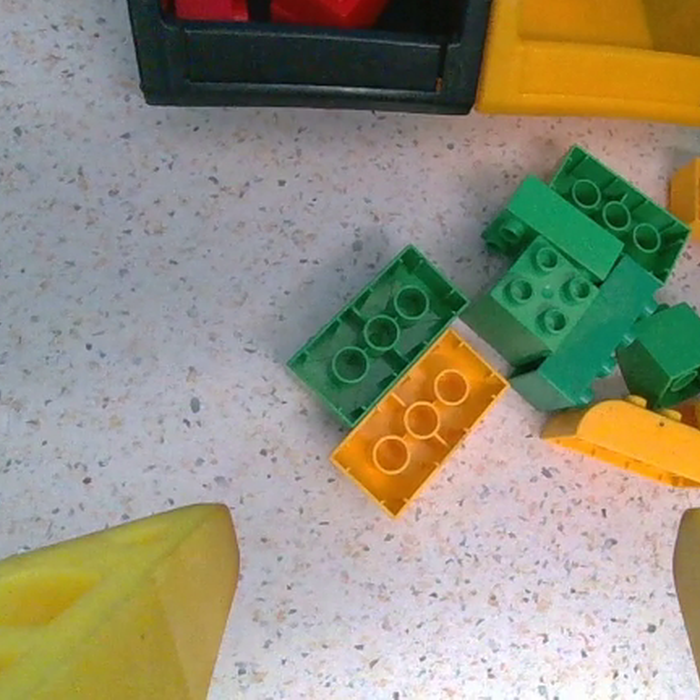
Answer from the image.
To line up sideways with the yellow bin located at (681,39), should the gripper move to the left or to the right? right
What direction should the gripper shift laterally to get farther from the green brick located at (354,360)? right
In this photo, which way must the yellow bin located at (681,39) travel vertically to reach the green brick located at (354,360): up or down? down
